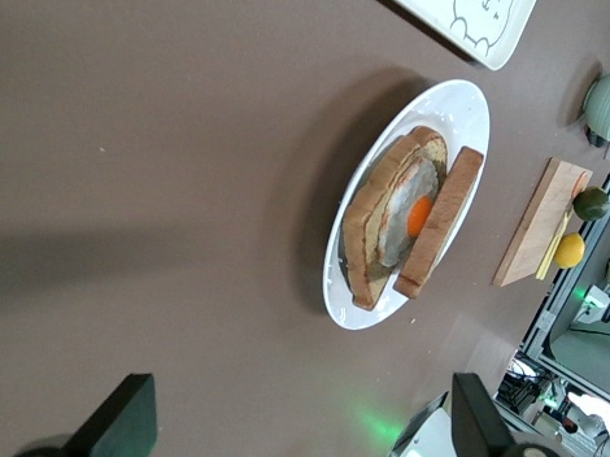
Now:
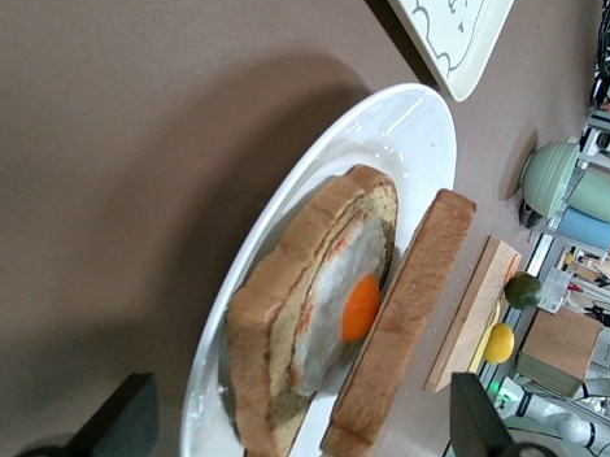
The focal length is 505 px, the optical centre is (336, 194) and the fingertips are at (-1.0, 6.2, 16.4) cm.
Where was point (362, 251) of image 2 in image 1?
[419, 182]
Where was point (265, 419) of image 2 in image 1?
[364, 276]
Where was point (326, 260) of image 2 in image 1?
[396, 188]
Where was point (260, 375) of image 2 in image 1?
[360, 251]
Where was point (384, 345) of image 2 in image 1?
[427, 235]
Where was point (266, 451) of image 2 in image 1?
[365, 294]
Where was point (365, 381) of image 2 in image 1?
[416, 254]
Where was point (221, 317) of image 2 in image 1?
[340, 220]
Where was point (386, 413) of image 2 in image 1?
[428, 271]
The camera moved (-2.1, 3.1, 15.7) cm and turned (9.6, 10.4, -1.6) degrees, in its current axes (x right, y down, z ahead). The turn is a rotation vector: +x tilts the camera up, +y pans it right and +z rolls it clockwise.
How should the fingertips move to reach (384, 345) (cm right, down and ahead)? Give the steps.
Same point in image 1: (427, 235)
Lens distortion: small
Without the rotation = (427, 235) rotated by (-9.6, -10.4, 1.6) degrees = (333, 322)
Shift in x = 333 - 384 = -51 px
Pixels from centre = 333 - 336 = -3 px
Depth = (focal length * move right - pixels from centre * move ahead) / shift = (505 * (-2.1) - (-3) * 15.7) / (-51) = (-1060.5 - (-47.1)) / (-51) = -1013.4 / (-51) = 19.9 cm
Right of the camera = (x - centre x) * depth / focal length = (384 - 336) * 19.9 / 505 = 1.9 cm
Down from the camera = (y - centre y) * depth / focal length = (345 - 194) * 19.9 / 505 = 6.0 cm
Offset = (right, down, depth) - fingertips = (1.9, 6.0, 19.9) - (-1.0, 6.2, 16.4) = (2.9, -0.2, 3.5) cm
Between the fingers? no
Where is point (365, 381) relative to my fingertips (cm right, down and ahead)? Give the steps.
Same point in image 1: (416, 254)
Lens distortion: small
Without the rotation = (416, 254) rotated by (-9.6, -10.4, 1.6) degrees = (322, 342)
Shift in x = 322 - 365 = -43 px
Pixels from centre = 322 - 336 = -14 px
Depth = (focal length * move right - pixels from centre * move ahead) / shift = (505 * (-2.1) - (-14) * 15.7) / (-43) = (-1060.5 - (-219.8)) / (-43) = -840.7 / (-43) = 19.6 cm
Right of the camera = (x - centre x) * depth / focal length = (365 - 336) * 19.6 / 505 = 1.1 cm
Down from the camera = (y - centre y) * depth / focal length = (381 - 194) * 19.6 / 505 = 7.3 cm
Offset = (right, down, depth) - fingertips = (1.1, 7.3, 19.6) - (-1.0, 6.2, 16.4) = (2.1, 1.1, 3.2) cm
Between the fingers? no
